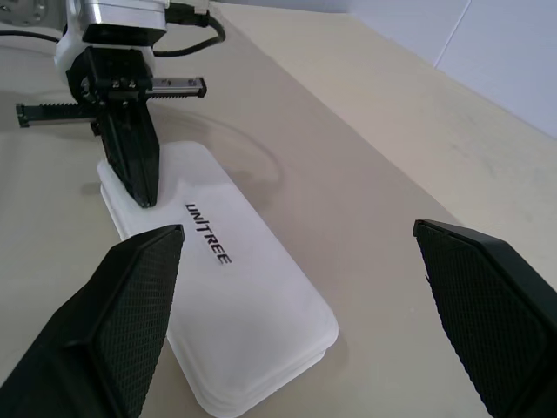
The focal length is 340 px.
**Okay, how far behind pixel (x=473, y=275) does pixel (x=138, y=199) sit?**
15.3 cm

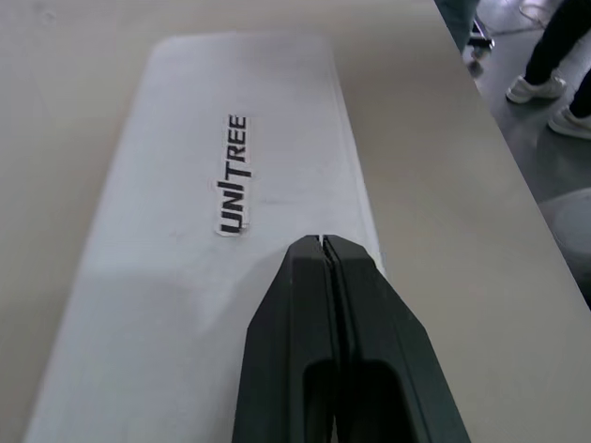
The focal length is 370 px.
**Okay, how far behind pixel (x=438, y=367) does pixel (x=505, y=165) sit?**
11.8 cm

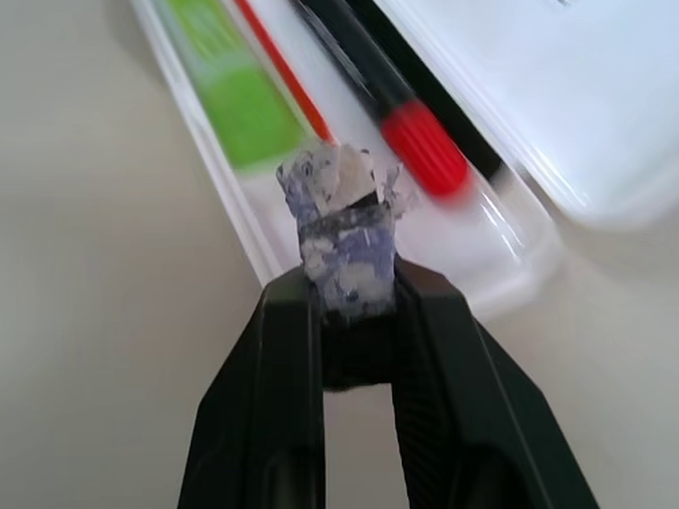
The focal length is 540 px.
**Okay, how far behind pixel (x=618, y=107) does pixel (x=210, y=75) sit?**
3.4 cm

